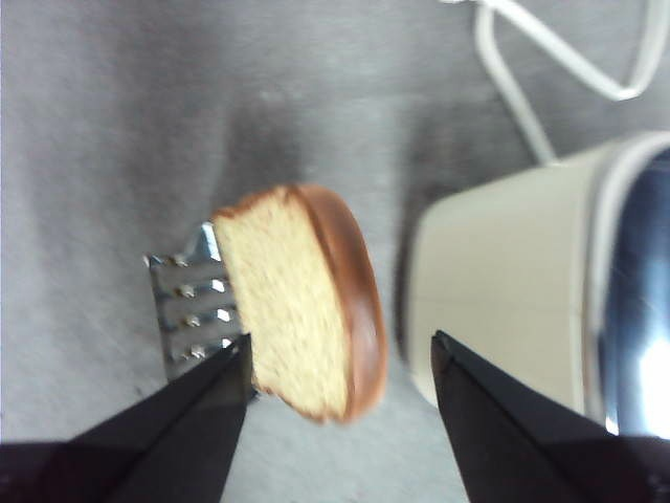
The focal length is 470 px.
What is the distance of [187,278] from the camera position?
300 mm

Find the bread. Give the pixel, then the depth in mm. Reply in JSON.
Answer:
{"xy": [304, 305], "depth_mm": 196}

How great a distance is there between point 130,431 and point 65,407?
0.241 m

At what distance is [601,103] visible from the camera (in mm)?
403

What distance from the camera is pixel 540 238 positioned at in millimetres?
200

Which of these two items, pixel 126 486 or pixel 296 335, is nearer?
pixel 126 486

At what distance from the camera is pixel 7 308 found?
10.79 inches

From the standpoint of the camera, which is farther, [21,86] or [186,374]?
[21,86]

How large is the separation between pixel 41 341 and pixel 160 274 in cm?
7.5

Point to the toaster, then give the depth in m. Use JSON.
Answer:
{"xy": [525, 305], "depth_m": 0.205}

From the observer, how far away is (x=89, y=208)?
0.949ft

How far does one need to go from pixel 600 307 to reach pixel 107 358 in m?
0.264

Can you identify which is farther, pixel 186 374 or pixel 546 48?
pixel 546 48

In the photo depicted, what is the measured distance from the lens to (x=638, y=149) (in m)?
0.175

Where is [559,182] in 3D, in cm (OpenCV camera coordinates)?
(9.0, -2.9, 20.0)

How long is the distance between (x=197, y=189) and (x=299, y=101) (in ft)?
0.307

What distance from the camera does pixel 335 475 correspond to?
31.8 centimetres

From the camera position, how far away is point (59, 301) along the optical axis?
0.923 feet

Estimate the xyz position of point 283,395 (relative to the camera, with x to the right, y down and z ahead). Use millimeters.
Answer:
(-28, 67, 222)

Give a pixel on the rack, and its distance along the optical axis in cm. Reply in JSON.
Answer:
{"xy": [190, 309], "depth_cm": 29.9}
